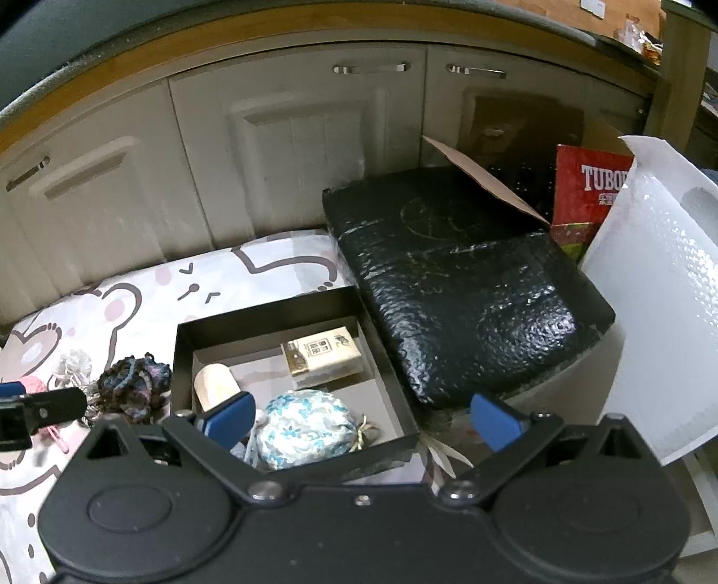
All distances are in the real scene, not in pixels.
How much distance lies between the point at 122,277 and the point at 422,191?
1.654ft

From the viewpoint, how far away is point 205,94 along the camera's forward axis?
0.324m

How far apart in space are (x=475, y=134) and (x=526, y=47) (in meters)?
0.186

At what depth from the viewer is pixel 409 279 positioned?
332 mm

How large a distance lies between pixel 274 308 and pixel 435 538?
0.317m

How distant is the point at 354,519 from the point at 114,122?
19.80 inches

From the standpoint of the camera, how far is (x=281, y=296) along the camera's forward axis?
0.432m

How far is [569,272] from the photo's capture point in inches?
12.66

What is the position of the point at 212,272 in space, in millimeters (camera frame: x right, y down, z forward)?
(-232, -57, 465)

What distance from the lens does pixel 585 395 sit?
0.356 metres

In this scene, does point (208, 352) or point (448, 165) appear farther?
point (448, 165)

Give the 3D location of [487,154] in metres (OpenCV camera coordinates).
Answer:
(0.211, -0.270, 0.503)

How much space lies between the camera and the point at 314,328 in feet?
1.217

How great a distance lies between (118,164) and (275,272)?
0.295m

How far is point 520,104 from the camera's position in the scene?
1.448 feet

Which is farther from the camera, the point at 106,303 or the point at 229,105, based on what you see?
the point at 106,303

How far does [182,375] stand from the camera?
0.288 meters

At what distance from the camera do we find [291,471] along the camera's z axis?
218 millimetres

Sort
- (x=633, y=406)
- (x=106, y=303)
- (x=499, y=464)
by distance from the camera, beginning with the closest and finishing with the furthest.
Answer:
1. (x=499, y=464)
2. (x=633, y=406)
3. (x=106, y=303)

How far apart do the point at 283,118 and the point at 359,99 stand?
0.354 ft

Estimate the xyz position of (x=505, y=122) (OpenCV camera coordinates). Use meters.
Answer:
(0.237, -0.318, 0.464)

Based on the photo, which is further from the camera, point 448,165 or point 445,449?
point 448,165

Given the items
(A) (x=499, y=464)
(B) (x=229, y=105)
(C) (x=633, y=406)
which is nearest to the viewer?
(A) (x=499, y=464)
